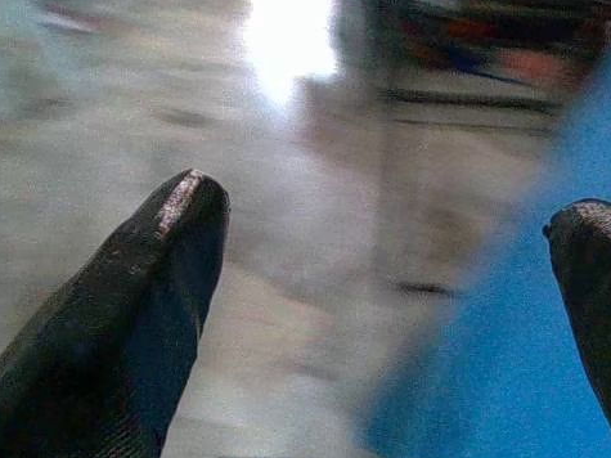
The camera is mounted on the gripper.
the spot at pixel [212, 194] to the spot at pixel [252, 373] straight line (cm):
88
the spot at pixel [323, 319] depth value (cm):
100
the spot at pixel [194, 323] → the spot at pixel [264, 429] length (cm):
84
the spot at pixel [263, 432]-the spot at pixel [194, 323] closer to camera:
spot at pixel [194, 323]
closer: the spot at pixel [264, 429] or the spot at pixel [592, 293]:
spot at pixel [592, 293]
